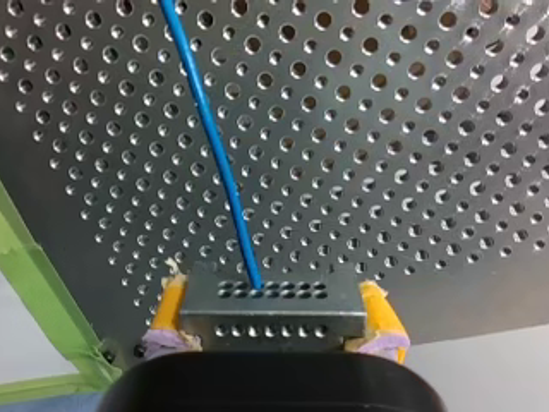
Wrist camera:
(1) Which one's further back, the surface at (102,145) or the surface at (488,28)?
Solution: surface at (102,145)
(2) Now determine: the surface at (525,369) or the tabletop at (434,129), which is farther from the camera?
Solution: surface at (525,369)
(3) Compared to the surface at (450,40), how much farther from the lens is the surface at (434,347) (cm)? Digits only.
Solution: 11.0
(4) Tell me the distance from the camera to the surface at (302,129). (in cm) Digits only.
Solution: 30.7
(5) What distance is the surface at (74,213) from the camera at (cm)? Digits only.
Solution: 35.5
